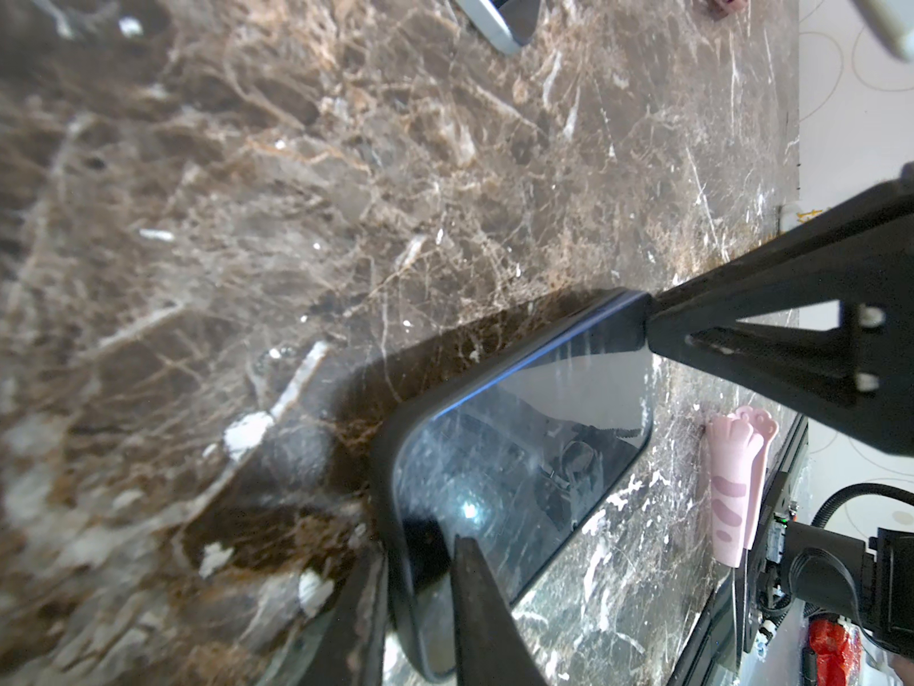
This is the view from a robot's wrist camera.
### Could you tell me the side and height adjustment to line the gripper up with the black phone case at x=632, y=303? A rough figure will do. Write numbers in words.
right: nine centimetres and up: three centimetres

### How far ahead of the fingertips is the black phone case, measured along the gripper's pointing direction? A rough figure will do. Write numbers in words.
eight centimetres

